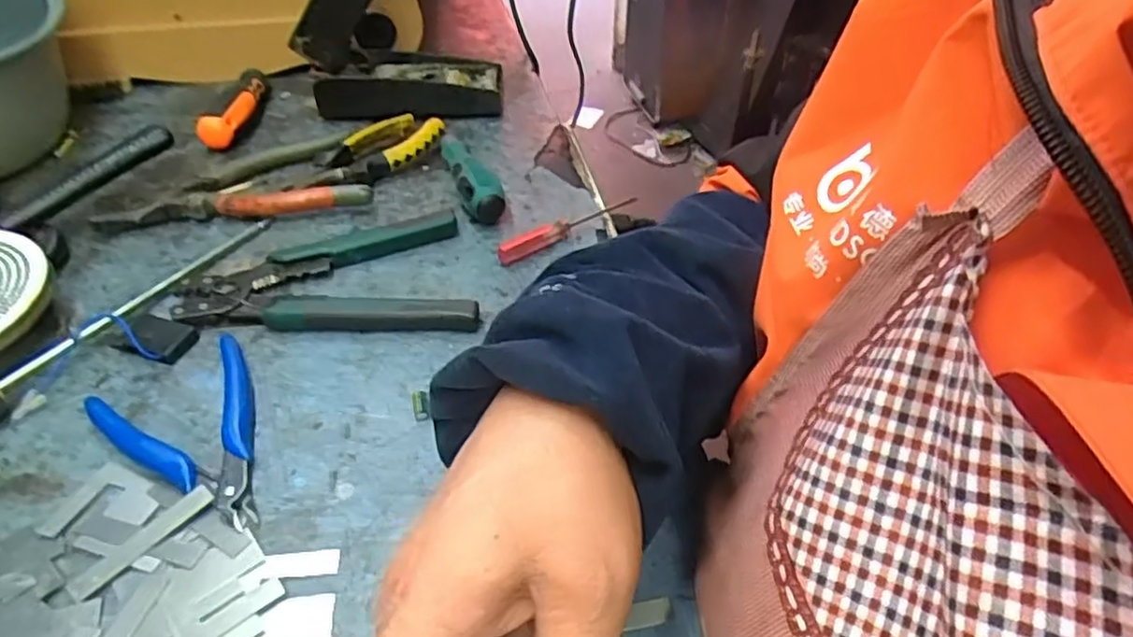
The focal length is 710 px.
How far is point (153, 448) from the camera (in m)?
0.358
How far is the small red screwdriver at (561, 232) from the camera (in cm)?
50.7
